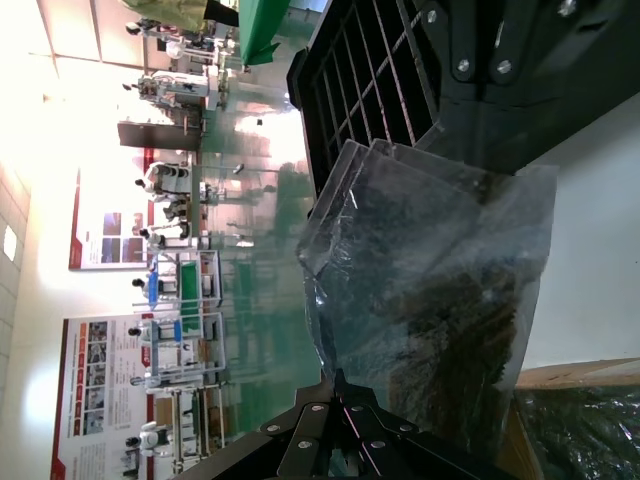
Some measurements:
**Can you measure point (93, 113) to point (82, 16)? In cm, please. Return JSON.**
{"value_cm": 168.4}

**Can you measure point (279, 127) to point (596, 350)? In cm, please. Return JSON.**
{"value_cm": 367.3}

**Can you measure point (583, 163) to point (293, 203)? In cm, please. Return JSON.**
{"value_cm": 313.8}

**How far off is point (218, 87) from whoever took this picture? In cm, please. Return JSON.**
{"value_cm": 567.7}

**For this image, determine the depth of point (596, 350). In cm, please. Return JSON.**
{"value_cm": 36.3}

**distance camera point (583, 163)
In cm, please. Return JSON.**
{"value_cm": 37.4}

